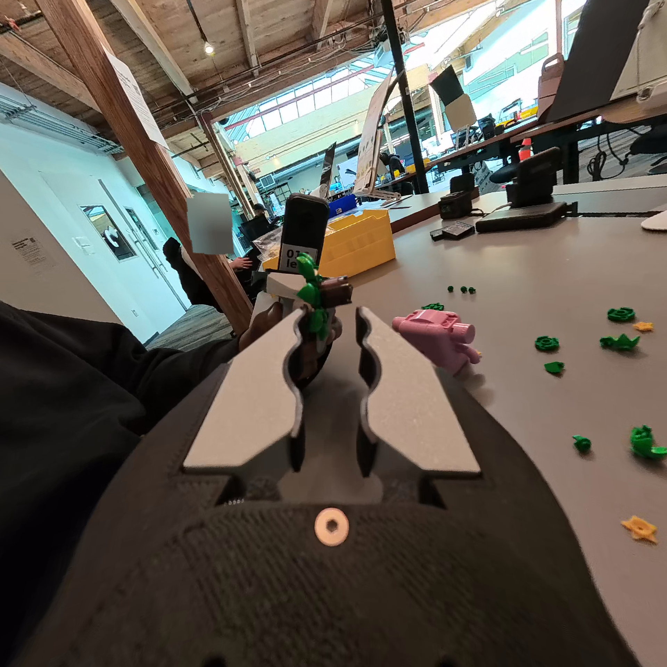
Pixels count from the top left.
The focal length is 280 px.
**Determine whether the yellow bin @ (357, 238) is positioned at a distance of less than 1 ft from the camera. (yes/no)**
No

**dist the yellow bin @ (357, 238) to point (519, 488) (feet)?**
1.9

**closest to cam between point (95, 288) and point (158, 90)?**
point (95, 288)

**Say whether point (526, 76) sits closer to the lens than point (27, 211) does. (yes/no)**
No

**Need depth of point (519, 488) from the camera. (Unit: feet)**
0.2

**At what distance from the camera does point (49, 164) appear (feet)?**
11.6

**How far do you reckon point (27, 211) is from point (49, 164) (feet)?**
3.2

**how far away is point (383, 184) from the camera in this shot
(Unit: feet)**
13.9

